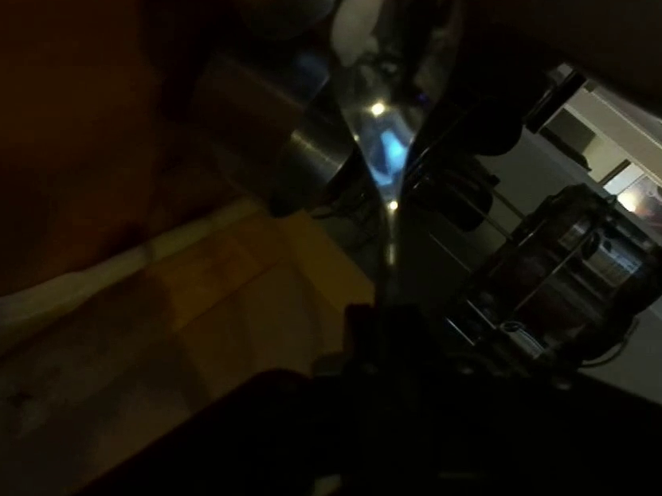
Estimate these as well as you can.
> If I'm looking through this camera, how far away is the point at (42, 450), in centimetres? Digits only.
24.7
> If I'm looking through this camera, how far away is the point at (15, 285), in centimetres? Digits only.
23.4
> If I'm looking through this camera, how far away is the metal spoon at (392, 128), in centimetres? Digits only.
14.6
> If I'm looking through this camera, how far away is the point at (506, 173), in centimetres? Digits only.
73.6
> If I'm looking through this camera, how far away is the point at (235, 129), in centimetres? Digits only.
20.2
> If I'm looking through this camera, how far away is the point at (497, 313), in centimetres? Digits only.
46.0
